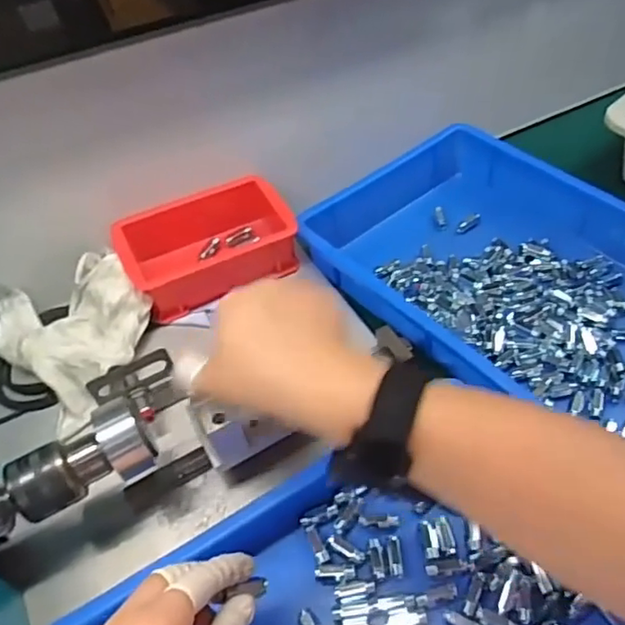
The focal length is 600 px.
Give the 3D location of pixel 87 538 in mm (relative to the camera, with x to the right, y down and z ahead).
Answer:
(-152, 157, 443)

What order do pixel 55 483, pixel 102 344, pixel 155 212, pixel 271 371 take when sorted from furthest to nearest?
1. pixel 155 212
2. pixel 102 344
3. pixel 55 483
4. pixel 271 371

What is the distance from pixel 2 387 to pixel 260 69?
0.370m

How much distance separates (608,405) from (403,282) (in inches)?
8.58

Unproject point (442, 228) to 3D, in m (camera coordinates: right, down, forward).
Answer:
(0.142, -0.090, 0.625)

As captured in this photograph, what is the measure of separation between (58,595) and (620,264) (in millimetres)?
541

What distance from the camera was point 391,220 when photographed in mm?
644

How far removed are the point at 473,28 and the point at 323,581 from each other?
0.554 meters

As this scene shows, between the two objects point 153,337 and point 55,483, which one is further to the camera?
point 153,337

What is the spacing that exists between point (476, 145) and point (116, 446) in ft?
1.562

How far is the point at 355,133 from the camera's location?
0.661m

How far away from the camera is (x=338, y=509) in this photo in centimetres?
44.1

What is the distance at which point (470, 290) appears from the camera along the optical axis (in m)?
0.551

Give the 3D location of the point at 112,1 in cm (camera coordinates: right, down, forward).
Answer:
(-72.3, -116.4, 236.5)

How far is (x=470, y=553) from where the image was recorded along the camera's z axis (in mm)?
403

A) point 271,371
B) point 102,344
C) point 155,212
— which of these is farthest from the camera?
point 155,212

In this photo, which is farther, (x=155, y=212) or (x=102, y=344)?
(x=155, y=212)

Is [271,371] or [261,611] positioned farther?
[261,611]

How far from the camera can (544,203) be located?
0.628 metres

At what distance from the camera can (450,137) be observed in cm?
65.4

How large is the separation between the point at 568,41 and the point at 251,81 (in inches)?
15.65

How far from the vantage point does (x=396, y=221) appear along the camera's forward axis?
64.3 centimetres

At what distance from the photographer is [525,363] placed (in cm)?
49.5
